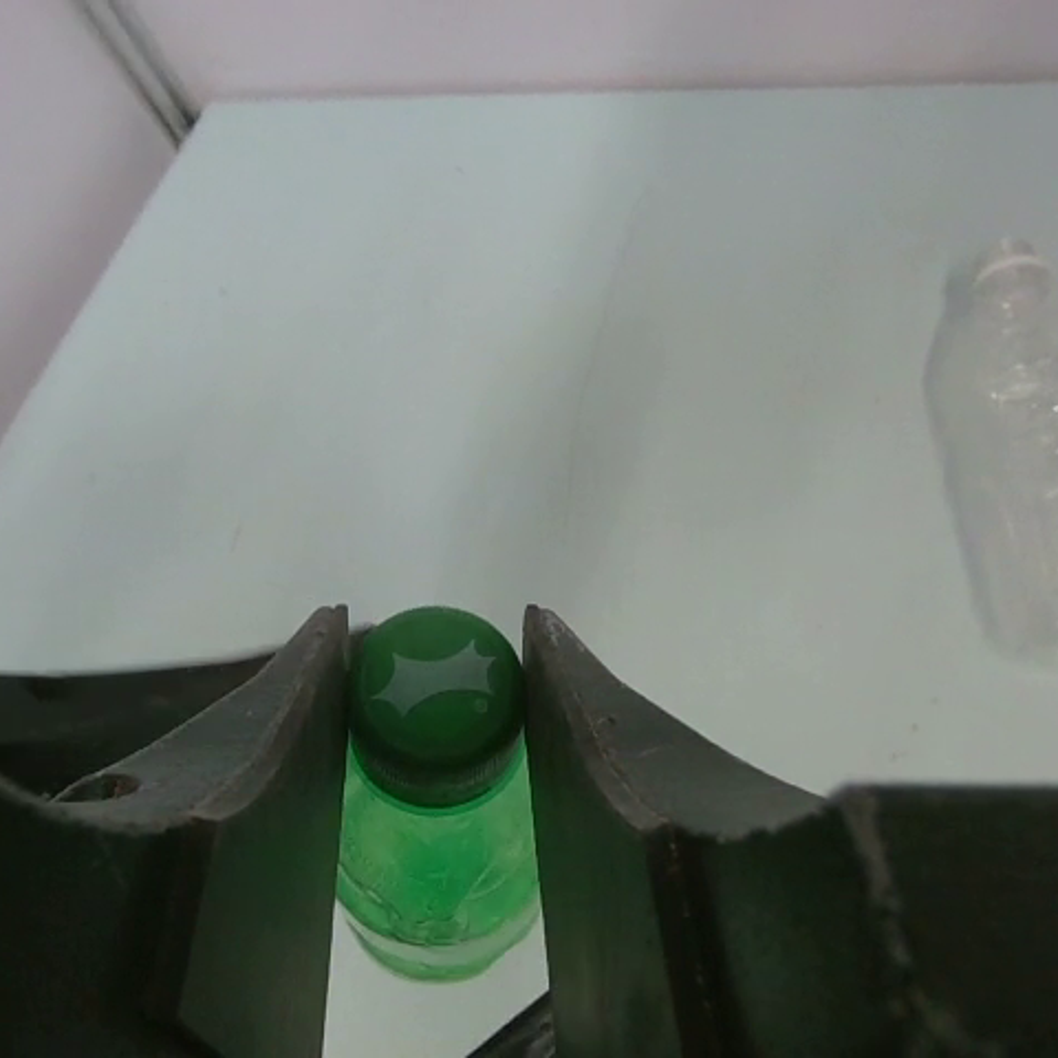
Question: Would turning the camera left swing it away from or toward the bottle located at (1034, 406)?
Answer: away from

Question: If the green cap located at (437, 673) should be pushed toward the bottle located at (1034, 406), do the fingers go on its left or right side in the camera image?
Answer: left

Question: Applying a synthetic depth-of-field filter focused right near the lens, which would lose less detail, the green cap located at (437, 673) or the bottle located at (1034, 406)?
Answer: the green cap

